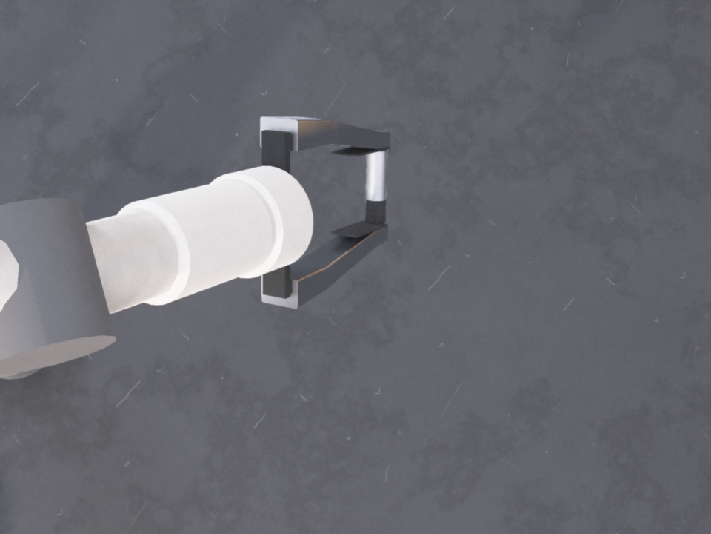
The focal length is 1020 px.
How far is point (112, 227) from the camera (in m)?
0.468
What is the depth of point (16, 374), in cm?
77.7
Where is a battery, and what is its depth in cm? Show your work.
Location: (376, 188)
Edges: (375, 223), (377, 152)
Size in pixels = sqrt((377 - 375)^2 + (223 - 152)^2) = 71 px
Physical size: about 4.8 cm
Depth = focal length * physical size / size in pixels = 1020 * 4.8 / 71 = 69.0 cm
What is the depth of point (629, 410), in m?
0.802
